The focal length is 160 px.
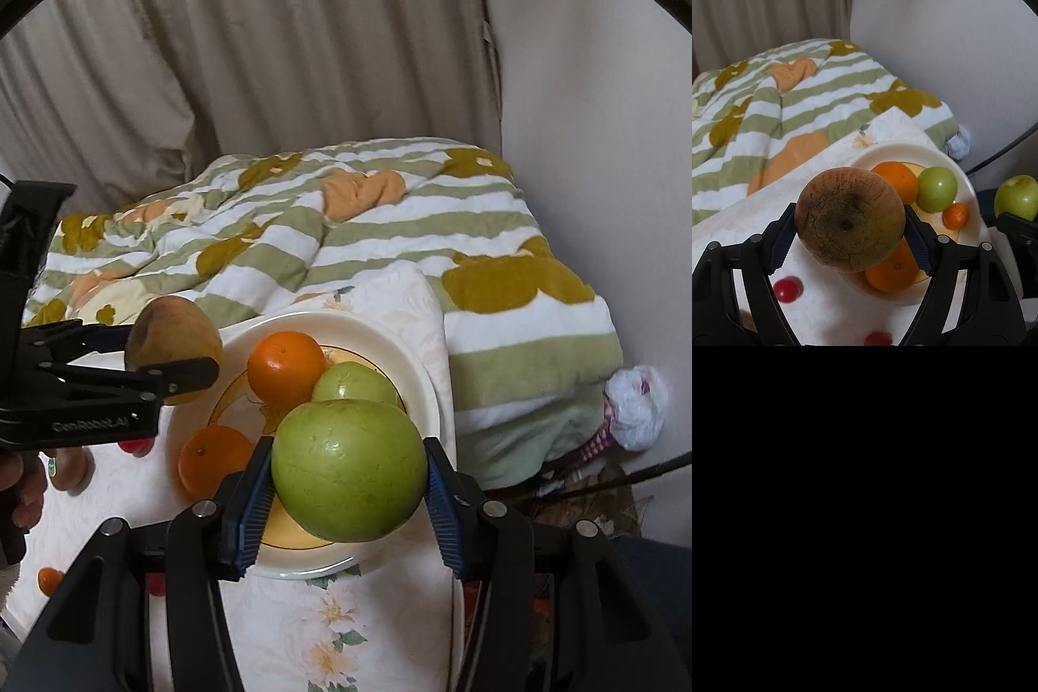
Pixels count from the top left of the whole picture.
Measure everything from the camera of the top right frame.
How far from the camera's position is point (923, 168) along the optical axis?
223mm

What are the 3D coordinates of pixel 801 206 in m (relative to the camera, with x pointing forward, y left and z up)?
(0.086, 0.035, -0.020)

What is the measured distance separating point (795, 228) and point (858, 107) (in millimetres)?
409

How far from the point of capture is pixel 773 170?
1.187 ft

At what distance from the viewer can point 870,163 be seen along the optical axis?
20.1 cm

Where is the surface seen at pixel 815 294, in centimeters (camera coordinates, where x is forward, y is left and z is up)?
(14.7, 5.4, -14.4)

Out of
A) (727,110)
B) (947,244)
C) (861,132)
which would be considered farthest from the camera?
(727,110)

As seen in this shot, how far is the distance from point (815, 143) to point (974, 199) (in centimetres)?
35.4

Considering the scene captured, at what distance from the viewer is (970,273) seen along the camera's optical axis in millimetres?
60

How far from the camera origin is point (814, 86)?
1.792 feet

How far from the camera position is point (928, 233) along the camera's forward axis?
8.2 cm

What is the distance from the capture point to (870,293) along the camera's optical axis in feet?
0.43

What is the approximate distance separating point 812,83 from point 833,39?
53.2 centimetres

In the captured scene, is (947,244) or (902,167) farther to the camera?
(902,167)

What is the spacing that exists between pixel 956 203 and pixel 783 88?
637mm

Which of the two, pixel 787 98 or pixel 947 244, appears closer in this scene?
pixel 947 244

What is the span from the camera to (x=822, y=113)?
1.532 ft
